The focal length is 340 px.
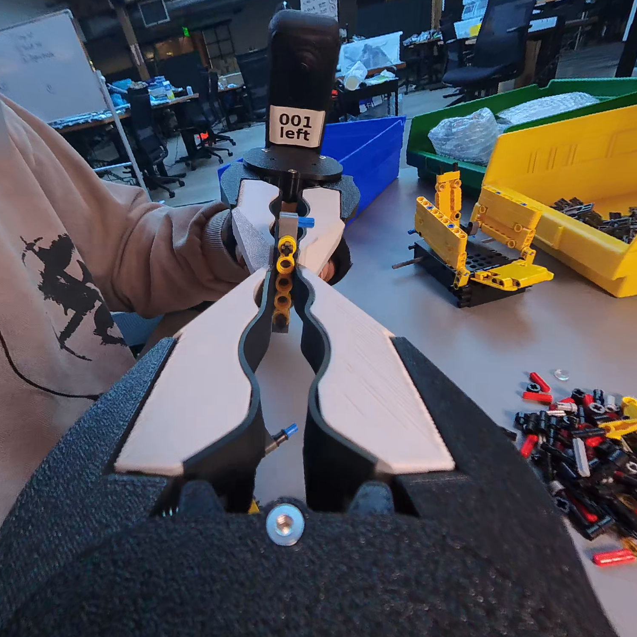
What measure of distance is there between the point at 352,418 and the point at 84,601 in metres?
0.051

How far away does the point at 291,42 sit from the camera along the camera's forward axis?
19.7 centimetres

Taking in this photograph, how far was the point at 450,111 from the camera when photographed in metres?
0.599

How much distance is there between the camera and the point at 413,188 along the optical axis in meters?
0.604

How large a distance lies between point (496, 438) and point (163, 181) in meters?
4.127

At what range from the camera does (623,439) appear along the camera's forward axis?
0.214 m

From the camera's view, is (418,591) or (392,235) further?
(392,235)

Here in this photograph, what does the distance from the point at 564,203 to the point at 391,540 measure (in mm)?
473

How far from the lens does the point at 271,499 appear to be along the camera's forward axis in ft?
0.703

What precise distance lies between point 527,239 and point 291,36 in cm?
25.8

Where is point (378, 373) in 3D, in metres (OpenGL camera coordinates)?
(0.014, -0.013, -0.086)

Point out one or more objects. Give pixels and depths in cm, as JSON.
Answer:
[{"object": "green bin", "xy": [544, 102], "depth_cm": 55.9}, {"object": "grey beam", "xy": [287, 224], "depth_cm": 13.6}, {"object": "blue bin", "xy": [367, 155], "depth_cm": 49.7}]

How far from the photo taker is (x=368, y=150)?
496 mm

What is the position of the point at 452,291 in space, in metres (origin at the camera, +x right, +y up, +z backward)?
(0.124, 0.028, -0.336)

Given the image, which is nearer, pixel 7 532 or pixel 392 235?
pixel 7 532

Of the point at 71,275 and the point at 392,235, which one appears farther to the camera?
the point at 392,235

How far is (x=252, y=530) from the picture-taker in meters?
0.052

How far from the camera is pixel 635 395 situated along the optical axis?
0.242m
